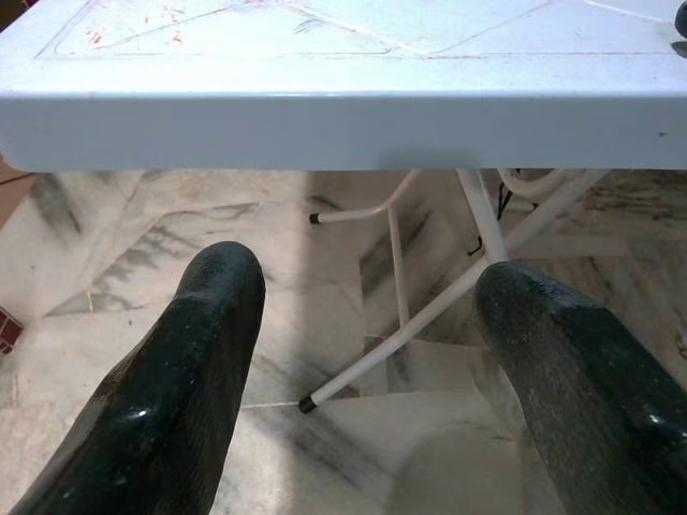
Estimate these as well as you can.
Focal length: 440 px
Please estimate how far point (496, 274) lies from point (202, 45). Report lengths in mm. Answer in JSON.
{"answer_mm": 179}

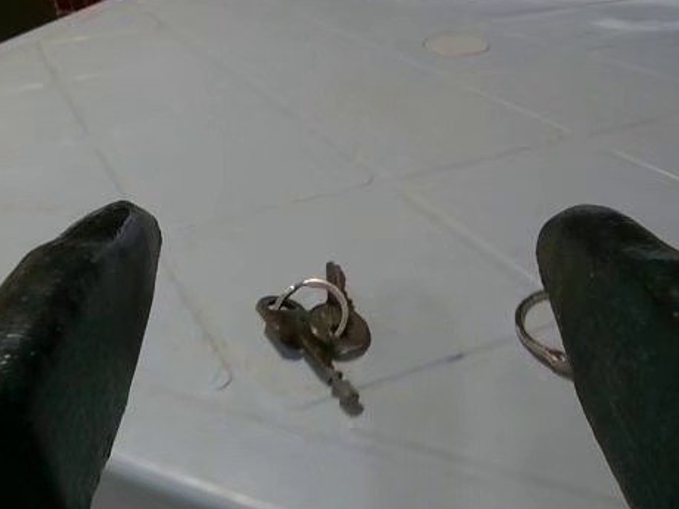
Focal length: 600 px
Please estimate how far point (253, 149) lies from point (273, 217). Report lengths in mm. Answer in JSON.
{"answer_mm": 68}

